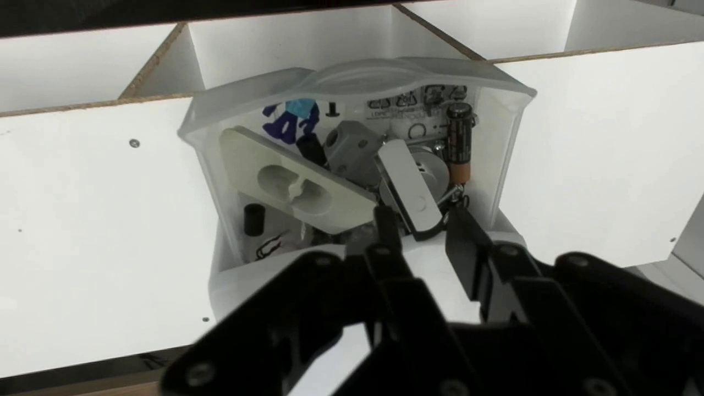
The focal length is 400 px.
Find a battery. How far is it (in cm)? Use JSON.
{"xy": [458, 109], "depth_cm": 21.9}
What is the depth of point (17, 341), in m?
0.43
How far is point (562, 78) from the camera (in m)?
0.36
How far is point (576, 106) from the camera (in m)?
0.39
